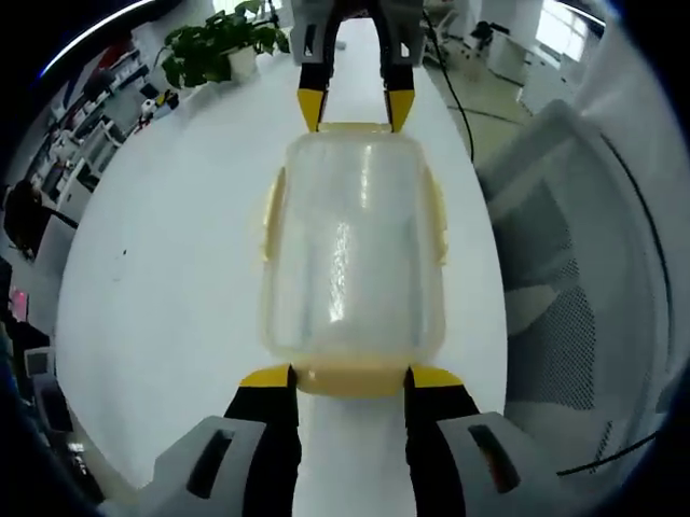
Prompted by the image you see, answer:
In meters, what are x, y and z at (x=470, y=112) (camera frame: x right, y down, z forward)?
(1.049, -1.294, 1.495)

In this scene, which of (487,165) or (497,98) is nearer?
(487,165)

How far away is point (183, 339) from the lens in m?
0.213

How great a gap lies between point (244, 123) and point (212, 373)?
1.428ft

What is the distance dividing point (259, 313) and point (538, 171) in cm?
36.0

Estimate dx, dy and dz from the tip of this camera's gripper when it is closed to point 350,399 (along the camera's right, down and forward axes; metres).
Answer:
(0.003, 0.079, 0.061)

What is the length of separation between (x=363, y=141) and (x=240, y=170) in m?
0.227

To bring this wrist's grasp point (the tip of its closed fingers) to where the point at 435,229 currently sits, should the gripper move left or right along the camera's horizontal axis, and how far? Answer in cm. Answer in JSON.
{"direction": "right", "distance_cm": 6.0}

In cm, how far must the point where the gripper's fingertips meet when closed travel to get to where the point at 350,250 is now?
6.1

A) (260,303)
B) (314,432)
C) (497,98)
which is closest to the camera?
(314,432)

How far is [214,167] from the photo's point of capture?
0.317m

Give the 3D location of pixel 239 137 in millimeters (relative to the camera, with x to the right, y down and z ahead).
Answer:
(-205, -226, 342)

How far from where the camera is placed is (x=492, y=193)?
268 mm

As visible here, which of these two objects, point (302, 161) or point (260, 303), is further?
point (260, 303)

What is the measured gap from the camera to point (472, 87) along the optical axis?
5.615 feet

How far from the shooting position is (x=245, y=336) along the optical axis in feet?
0.700

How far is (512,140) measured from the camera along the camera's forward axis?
210 mm

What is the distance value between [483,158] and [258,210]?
157.1 cm

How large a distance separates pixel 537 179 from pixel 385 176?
20.5 cm

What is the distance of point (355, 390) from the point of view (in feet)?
0.377

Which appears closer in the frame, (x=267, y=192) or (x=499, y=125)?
(x=267, y=192)

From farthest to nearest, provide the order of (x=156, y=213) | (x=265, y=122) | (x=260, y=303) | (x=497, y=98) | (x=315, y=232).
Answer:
1. (x=497, y=98)
2. (x=265, y=122)
3. (x=156, y=213)
4. (x=260, y=303)
5. (x=315, y=232)

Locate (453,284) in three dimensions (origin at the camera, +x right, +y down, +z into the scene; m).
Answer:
(0.106, 0.026, 0.220)

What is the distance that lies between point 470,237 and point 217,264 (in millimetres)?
304

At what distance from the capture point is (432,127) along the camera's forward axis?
0.317m

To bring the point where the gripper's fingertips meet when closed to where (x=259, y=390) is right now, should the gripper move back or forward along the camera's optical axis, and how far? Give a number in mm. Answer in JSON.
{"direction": "back", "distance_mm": 46}

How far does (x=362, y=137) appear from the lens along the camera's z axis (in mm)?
172
